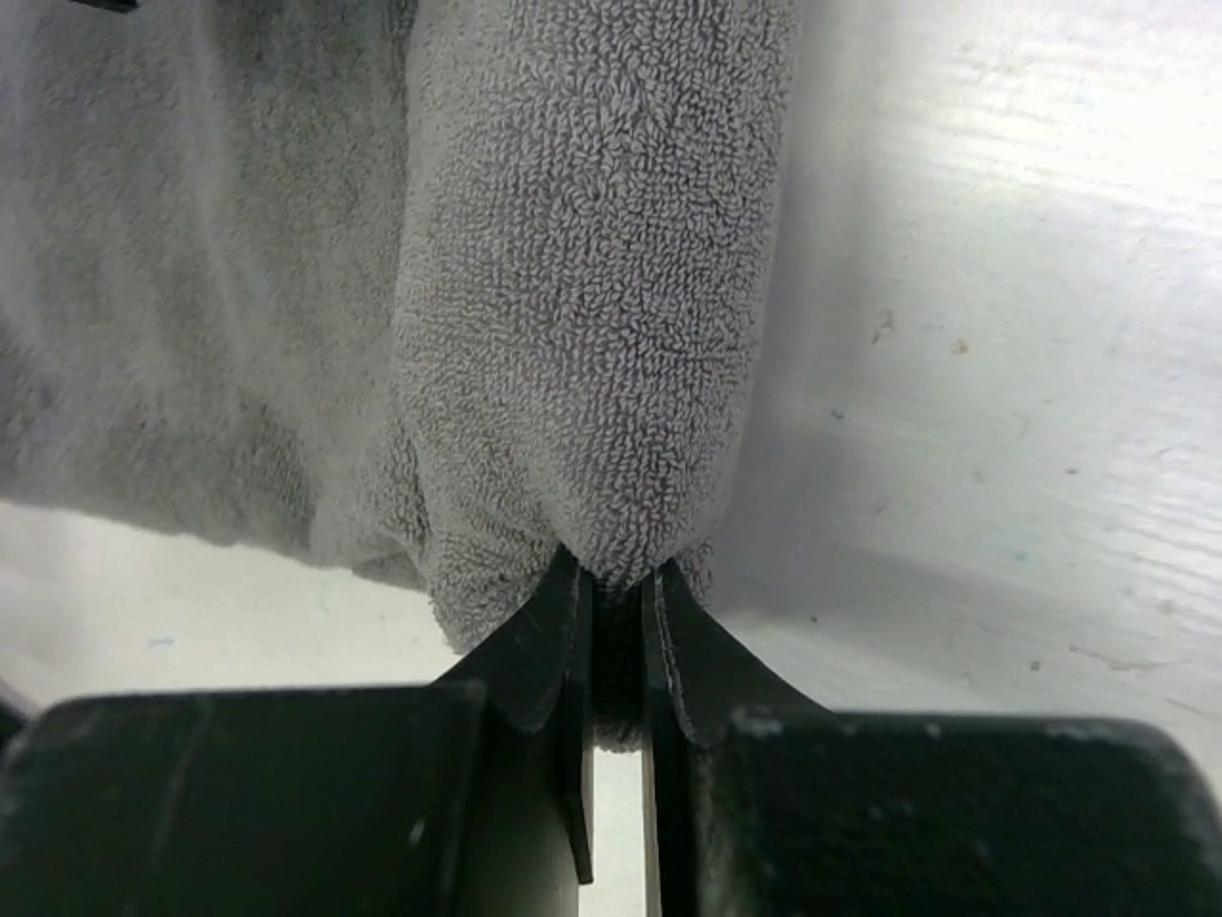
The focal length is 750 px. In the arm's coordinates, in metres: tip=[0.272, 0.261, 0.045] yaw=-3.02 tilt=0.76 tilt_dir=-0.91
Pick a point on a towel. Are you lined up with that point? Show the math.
Towel: pixel (367, 402)
Going straight down, the gripper lands at: (686, 512)
Gap right in the picture ~ -0.080 m
Gap up in the picture ~ 0.025 m
Picture right, in the arm's axes = (cos(yaw), sin(yaw)) = (cos(-3.02), sin(-3.02)) = (-0.993, -0.121)
Picture up, in the arm's axes = (-sin(yaw), cos(yaw)) = (0.121, -0.993)
Move = gap right * picture right + gap up * picture up = -0.080 * (-0.993, -0.121) + 0.025 * (0.121, -0.993) = (0.082, -0.015) m
Goal = tip + move = (0.272, 0.261) + (0.082, -0.015) = (0.354, 0.246) m
Length of the move = sqrt(0.082**2 + (-0.015)**2) = 0.083 m
Lined up (within 0.02 m)? 0.083 >= 0.02, so no
